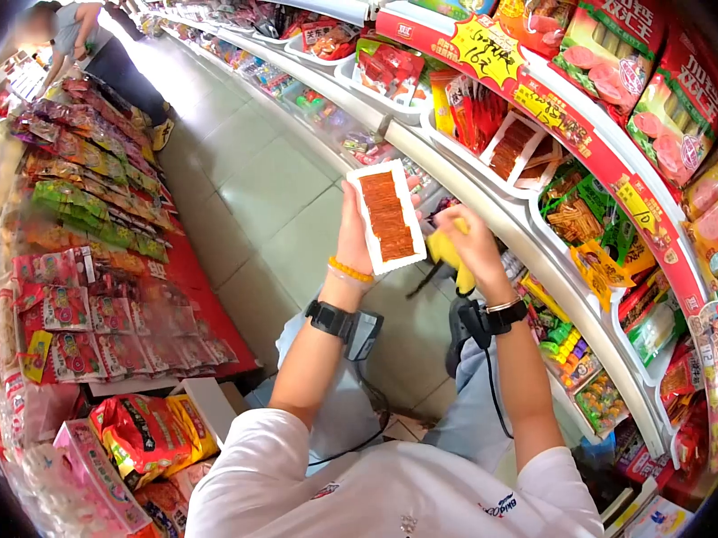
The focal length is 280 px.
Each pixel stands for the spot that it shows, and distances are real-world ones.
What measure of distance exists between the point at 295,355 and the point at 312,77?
68.6 cm

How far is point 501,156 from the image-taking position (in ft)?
1.327

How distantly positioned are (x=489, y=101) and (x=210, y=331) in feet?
2.872

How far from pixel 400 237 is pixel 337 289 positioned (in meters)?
0.108

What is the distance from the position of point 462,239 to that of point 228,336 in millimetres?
725

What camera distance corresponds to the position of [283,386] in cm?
33.7

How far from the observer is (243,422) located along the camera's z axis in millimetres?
301

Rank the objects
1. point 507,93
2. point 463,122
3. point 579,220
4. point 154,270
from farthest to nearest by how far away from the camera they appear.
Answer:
point 154,270 → point 463,122 → point 579,220 → point 507,93

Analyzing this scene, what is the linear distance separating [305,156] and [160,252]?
0.666 m

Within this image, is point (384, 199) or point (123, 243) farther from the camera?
point (123, 243)

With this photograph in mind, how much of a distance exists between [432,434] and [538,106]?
56.9cm

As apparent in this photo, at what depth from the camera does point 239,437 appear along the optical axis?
0.270 meters

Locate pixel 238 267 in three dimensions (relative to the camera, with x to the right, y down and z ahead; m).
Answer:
(-0.439, -0.002, 0.938)

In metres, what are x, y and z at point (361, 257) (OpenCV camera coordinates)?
(0.003, -0.015, 0.353)

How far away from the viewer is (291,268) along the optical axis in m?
0.989

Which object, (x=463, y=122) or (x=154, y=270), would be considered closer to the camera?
(x=463, y=122)

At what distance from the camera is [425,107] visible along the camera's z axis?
0.419 m

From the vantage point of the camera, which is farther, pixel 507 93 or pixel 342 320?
pixel 342 320

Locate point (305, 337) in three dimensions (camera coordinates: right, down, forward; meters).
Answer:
(-0.070, 0.091, 0.354)

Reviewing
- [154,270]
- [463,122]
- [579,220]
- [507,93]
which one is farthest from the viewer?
[154,270]

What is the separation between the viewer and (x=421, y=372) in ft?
2.722

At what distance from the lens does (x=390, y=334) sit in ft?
2.913

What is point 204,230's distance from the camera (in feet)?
3.330
